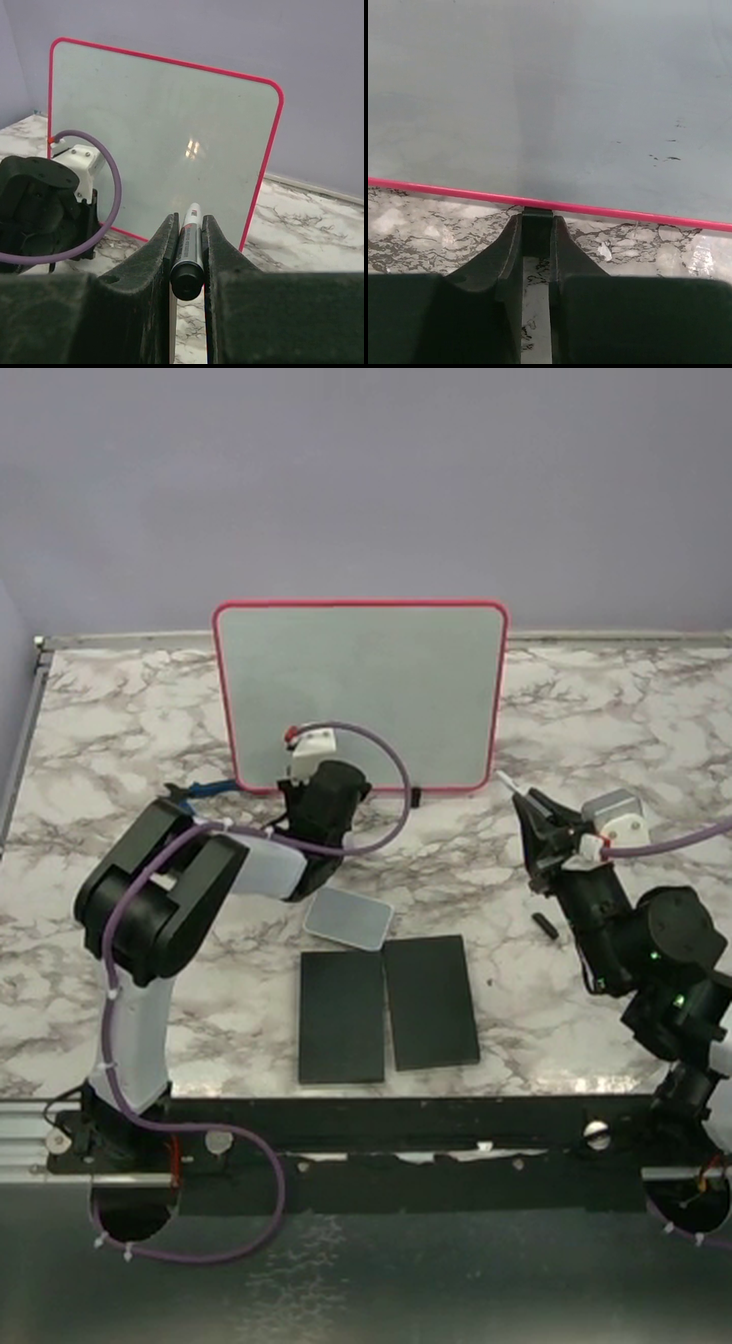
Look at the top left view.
Q: What's the range from the camera to the marker located at (187, 262)? Roughly is fine.
A: 10 centimetres.
Q: camera to point (67, 169) distance pls
Roughly is fine.
A: 34 centimetres.
Q: Point (223, 74) closer than 30 centimetres to the lens?
A: No.
Q: Checking: how far is point (246, 106) from my camera right now? Roughly is fine.
A: 37 centimetres.
Q: Depth reading at point (197, 345)? Roughly is fine.
A: 38 centimetres.
Q: Please estimate how far the marker located at (187, 262) lies from point (313, 85). Roughly is fine.
A: 57 centimetres.
